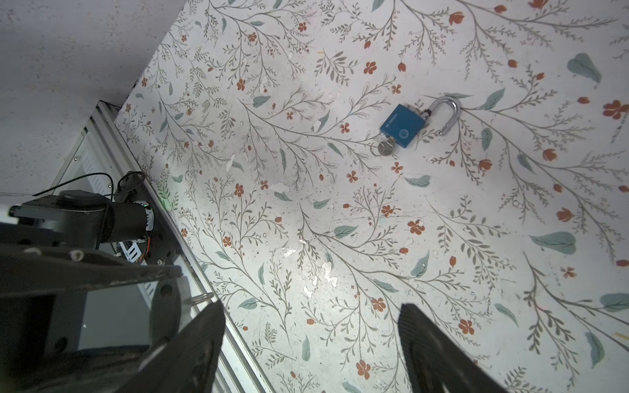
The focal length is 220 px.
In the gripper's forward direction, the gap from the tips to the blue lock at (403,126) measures 197mm.
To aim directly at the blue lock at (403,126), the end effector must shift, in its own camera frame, up.
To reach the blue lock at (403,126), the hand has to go right.
